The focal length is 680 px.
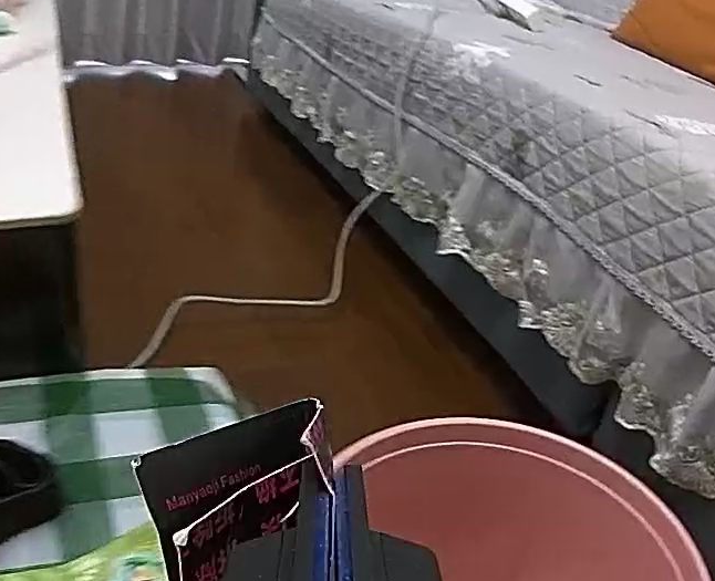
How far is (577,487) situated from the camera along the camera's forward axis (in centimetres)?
42.0

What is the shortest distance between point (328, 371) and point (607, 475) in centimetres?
52.0

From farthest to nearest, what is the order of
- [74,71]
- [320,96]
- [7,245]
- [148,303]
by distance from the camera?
[74,71] > [320,96] > [148,303] > [7,245]

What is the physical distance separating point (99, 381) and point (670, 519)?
347mm

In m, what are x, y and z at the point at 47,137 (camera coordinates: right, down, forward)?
(-0.191, -0.096, 0.383)

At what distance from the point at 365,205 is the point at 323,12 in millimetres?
394

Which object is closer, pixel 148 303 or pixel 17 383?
pixel 17 383

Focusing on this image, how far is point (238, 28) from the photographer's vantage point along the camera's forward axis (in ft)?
6.802

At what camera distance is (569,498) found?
42.4cm

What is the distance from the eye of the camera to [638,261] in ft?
2.082

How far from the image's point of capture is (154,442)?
1.058 ft

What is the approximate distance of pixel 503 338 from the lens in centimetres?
86.6

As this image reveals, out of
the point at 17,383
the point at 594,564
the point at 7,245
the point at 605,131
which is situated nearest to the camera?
the point at 7,245

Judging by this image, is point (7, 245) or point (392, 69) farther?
point (392, 69)

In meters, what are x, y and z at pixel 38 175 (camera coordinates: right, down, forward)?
(-0.172, -0.064, 0.338)

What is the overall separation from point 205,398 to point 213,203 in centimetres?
95.6

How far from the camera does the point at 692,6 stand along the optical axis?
42.29 inches

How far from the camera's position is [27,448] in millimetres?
275

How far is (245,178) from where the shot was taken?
138.3cm

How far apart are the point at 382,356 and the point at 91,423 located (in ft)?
2.082

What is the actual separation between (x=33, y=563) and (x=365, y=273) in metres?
0.898

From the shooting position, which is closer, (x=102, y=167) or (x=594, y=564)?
(x=594, y=564)

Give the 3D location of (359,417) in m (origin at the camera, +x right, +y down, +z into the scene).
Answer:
(0.002, 0.155, 0.821)
